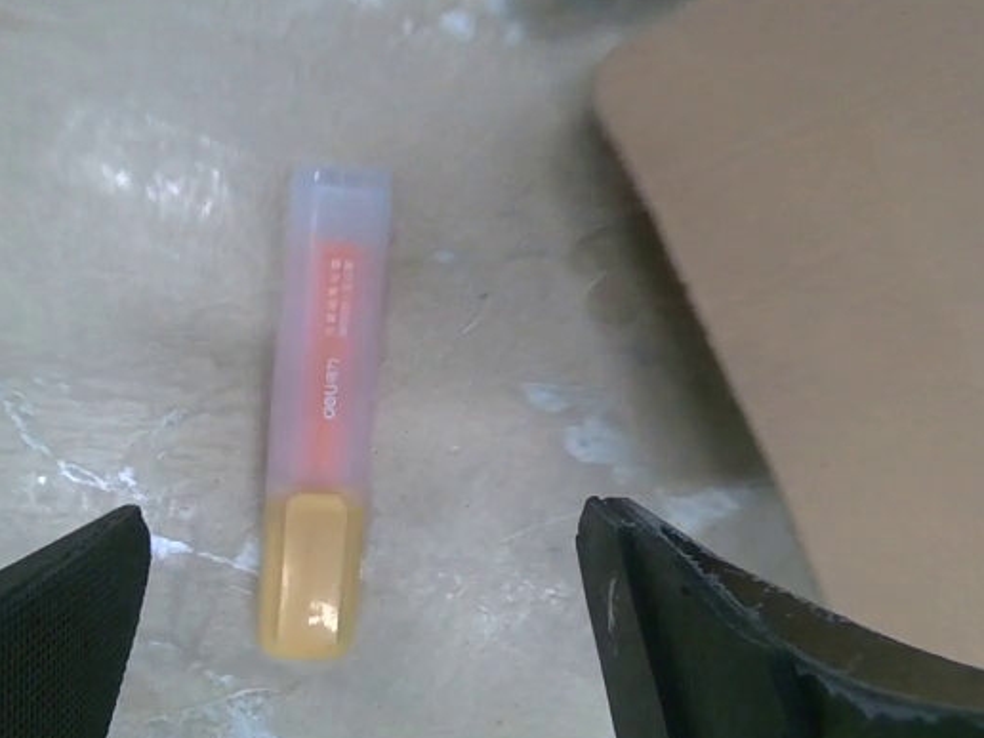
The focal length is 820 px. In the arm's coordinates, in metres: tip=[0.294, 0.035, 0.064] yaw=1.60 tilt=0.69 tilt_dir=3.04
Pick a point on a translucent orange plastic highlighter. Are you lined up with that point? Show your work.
Translucent orange plastic highlighter: at (332, 321)
Going straight down, the gripper lands at: (363, 448)
Offset right in the image ≈ -0.007 m
Offset up in the image ≈ 0.030 m
Image right, in the arm's axes = (cos(yaw), sin(yaw)) = (cos(1.60), sin(1.60)) = (-0.029, 1.000)
Image up, in the arm's axes = (-sin(yaw), cos(yaw)) = (-1.000, -0.029)
Move = offset right × image right + offset up × image up = -0.007 × (-0.029, 1.000) + 0.030 × (-1.000, -0.029) = (-0.030, -0.008) m
Target = tip + move = (0.294, 0.035) + (-0.030, -0.008) = (0.264, 0.027) m
Length of the move = √((-0.030)² + (-0.008)²) = 0.031 m
Lined up (within 0.02 m)? 0.031 ≥ 0.02, so no
